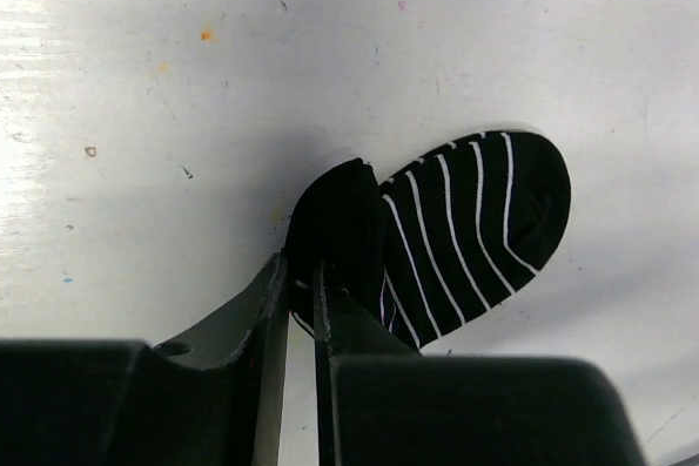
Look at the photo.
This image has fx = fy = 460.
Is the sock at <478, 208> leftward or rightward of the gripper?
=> right
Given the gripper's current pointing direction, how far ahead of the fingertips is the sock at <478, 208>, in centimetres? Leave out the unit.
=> 3.3
